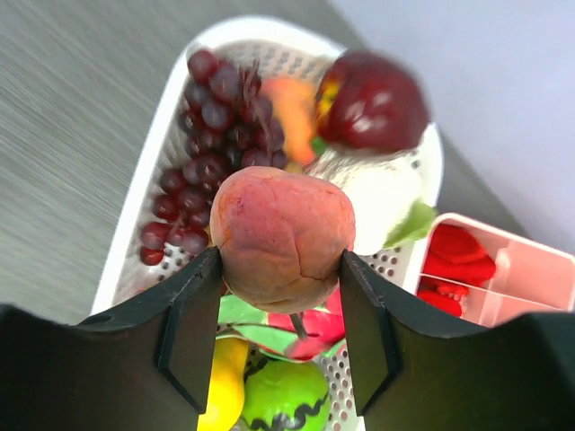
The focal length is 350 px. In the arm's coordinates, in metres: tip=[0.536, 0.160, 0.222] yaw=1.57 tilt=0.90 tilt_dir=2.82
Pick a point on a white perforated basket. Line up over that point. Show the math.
White perforated basket: at (288, 49)
Spot straight below the gripper: (282, 257)
Error right in the image ≈ 0.045 m
Error up in the image ≈ 0.137 m
Image right, in the arm's axes = (cos(yaw), sin(yaw)) = (cos(1.57), sin(1.57)) = (0.001, 1.000)
Image up, in the arm's axes = (-sin(yaw), cos(yaw)) = (-1.000, 0.001)
Move = error right * image right + error up * image up = 0.045 * (0.001, 1.000) + 0.137 * (-1.000, 0.001) = (-0.137, 0.045) m
Target = tip + move = (0.536, 0.160) + (-0.137, 0.045) = (0.399, 0.205) m
Distance to move = sqrt((-0.137)^2 + 0.045^2) = 0.144 m
Lined up already (within 0.02 m)? 0.144 >= 0.02, so no
